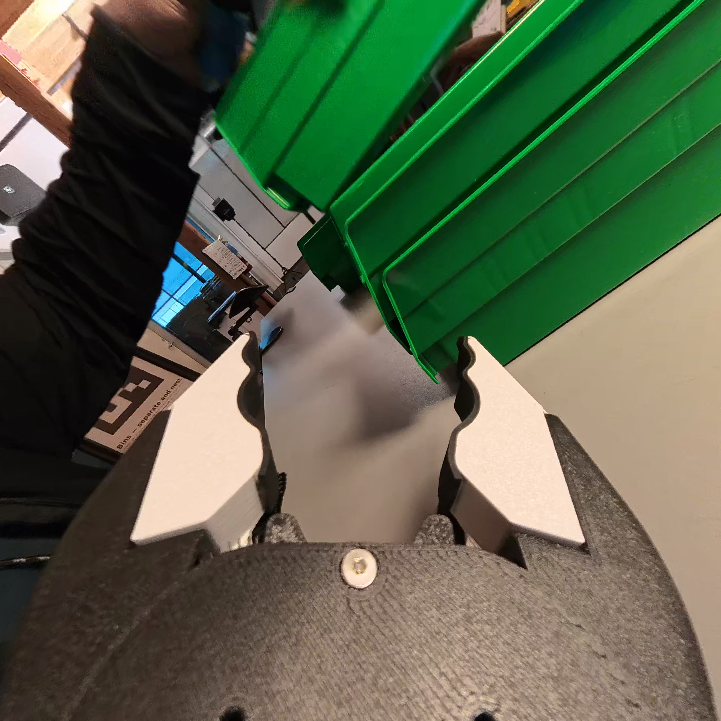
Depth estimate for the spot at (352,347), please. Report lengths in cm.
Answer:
35.6 cm
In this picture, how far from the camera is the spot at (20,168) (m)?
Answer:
3.136 m
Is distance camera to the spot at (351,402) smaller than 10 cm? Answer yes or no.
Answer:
No
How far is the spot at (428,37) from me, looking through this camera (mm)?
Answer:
206 mm
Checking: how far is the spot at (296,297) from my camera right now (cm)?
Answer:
74.2 cm
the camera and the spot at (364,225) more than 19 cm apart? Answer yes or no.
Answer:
No
